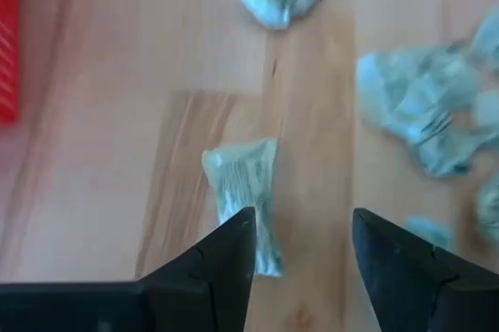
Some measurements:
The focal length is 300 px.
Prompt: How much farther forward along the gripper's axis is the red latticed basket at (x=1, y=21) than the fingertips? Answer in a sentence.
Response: In the pointing direction, the distance still to close between the jaws and the red latticed basket at (x=1, y=21) is 4.4 centimetres.

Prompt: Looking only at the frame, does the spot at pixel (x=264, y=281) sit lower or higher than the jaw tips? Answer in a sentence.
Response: In the frame, the spot at pixel (x=264, y=281) appears lower than the jaw tips.

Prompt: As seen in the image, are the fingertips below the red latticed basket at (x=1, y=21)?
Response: Yes.

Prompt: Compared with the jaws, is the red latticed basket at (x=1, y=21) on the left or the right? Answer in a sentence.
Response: The side of the gripper that the red latticed basket at (x=1, y=21) is on is the left.

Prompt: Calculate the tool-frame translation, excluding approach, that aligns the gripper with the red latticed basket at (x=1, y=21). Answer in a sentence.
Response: In gripper coordinates, pointing the fingers straight at the red latticed basket at (x=1, y=21) calls for a shift of 12.8 centimetres to the left and 7.1 centimetres up.

